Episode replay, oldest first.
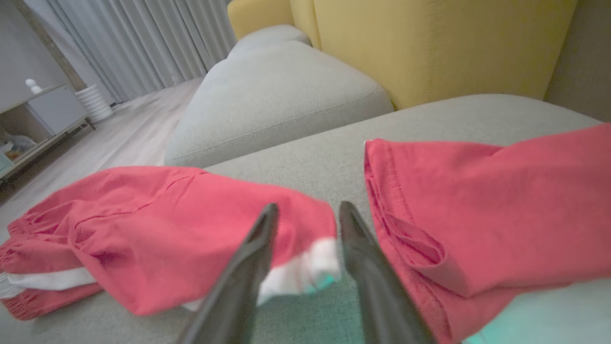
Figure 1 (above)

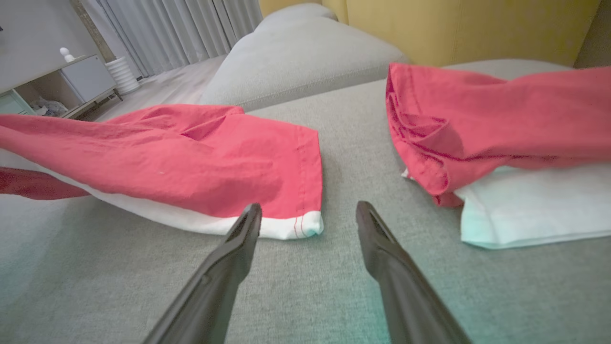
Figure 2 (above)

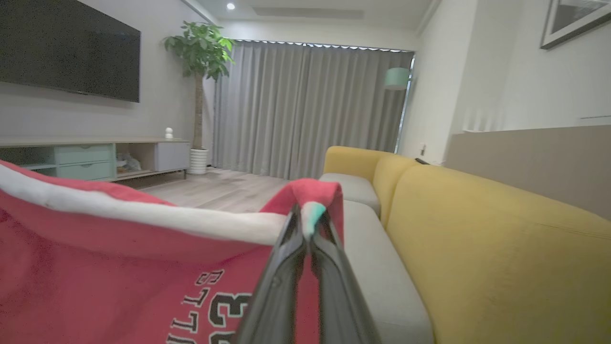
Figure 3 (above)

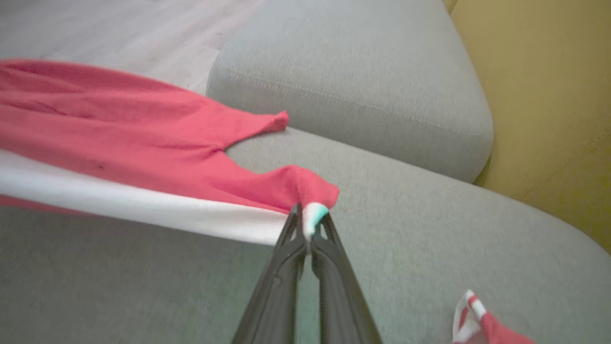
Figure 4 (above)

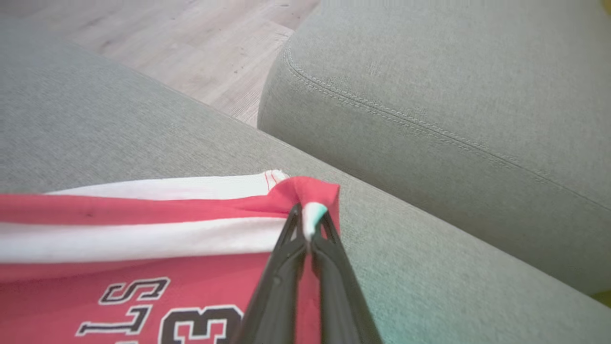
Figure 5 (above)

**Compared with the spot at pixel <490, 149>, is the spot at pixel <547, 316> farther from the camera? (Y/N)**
N

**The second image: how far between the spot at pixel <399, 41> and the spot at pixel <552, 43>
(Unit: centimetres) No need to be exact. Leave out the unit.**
33

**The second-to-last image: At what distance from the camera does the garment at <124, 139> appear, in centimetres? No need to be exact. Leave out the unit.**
20

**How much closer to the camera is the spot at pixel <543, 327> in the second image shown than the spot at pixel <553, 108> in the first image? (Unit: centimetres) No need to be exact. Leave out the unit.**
18

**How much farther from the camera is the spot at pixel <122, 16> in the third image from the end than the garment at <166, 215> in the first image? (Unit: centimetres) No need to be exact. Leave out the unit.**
190

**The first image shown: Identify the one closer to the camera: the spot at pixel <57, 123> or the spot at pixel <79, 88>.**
spot at pixel <57, 123>

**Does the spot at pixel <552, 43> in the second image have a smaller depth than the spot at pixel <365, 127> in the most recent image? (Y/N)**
N

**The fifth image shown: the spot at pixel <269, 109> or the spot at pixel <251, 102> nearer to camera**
spot at pixel <269, 109>

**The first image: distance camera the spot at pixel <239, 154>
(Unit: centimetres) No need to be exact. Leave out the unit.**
51

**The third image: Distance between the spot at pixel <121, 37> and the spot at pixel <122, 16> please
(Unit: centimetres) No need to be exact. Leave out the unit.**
23

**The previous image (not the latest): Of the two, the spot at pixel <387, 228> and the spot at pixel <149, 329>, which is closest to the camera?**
spot at pixel <149, 329>

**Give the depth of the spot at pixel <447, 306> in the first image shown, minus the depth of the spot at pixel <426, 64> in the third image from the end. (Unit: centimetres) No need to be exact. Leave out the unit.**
-235

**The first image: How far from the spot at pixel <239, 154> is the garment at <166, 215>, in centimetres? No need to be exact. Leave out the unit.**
32

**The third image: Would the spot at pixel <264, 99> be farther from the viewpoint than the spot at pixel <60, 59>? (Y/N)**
Y

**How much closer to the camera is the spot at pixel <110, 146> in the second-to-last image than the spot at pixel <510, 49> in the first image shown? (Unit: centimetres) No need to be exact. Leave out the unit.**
22

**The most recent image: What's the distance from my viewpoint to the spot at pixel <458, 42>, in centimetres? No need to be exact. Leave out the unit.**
29

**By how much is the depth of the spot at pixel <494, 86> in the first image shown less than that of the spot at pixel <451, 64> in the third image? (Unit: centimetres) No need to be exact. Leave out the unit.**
127

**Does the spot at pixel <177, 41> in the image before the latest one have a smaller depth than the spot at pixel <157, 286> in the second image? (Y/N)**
N

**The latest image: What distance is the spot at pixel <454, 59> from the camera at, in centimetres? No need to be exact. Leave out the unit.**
27

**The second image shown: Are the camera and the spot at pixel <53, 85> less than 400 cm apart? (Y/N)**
Y

